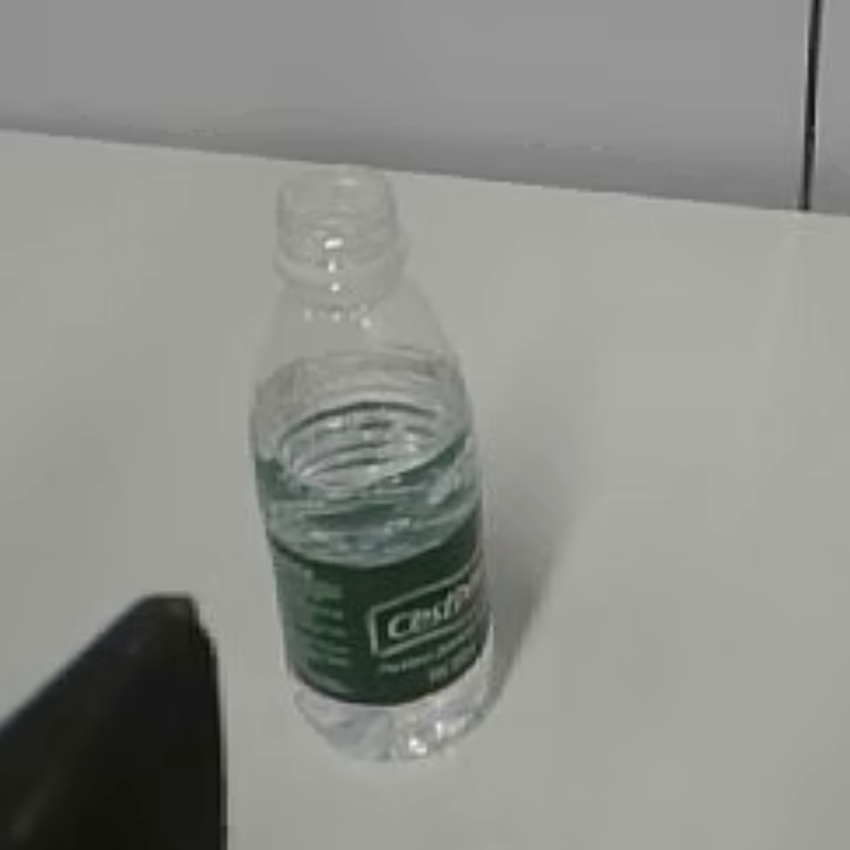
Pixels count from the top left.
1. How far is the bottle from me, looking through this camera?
442 millimetres
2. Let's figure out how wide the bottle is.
57 millimetres
